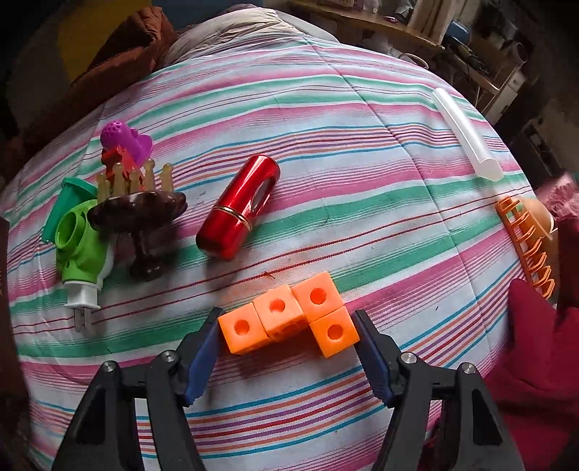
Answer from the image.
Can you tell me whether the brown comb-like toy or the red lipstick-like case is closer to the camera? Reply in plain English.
The brown comb-like toy sits closer.
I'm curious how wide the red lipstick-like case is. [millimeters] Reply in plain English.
I'd estimate 25 millimeters.
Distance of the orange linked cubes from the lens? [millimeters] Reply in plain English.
Around 100 millimeters.
